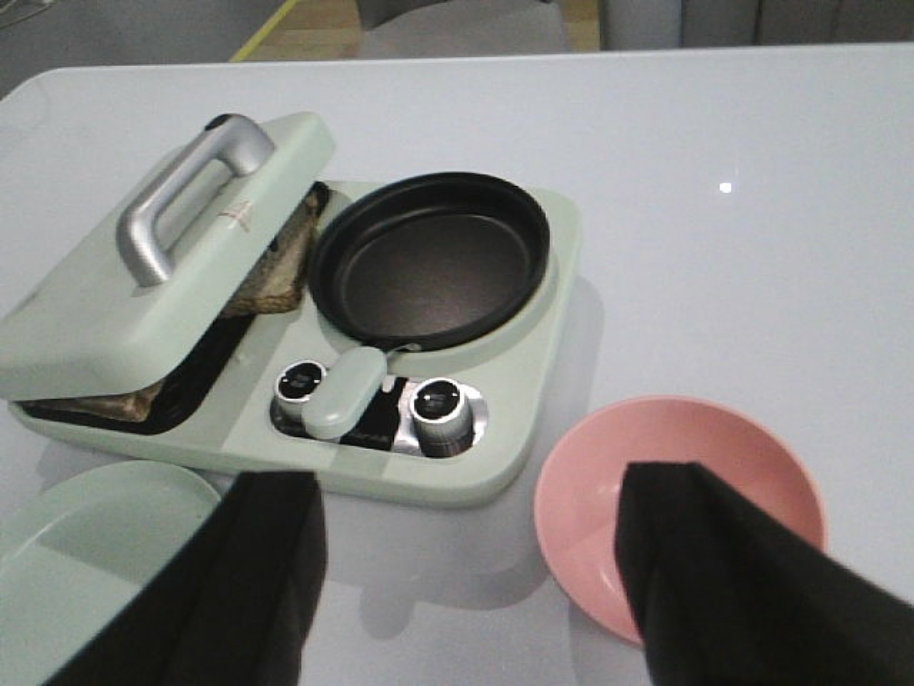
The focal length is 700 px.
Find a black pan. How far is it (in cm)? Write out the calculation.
Pixel: (436, 257)
Edge pixels: (312, 261), (546, 261)
Span in pixels = 546 − 312 = 234 px
True span ≈ 16.2 cm
Depth = focal length × true span ÷ span in pixels = 700 × 16.2 ÷ 234 = 48.5 cm
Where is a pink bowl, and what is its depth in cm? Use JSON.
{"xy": [659, 428], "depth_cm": 38.5}
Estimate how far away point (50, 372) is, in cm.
40.2
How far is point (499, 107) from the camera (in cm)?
72.0
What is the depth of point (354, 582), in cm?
40.6
